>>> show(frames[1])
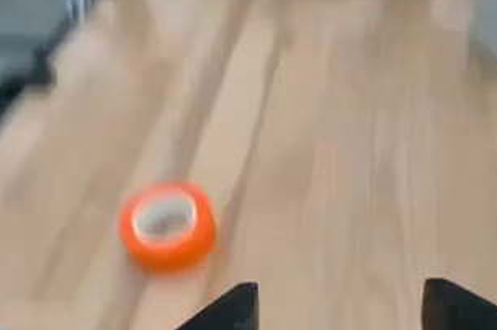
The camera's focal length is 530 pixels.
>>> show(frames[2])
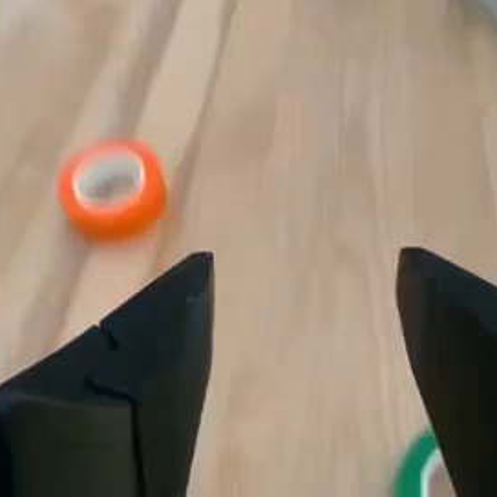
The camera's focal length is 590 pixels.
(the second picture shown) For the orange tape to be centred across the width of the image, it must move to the right.
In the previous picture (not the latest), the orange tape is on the left.
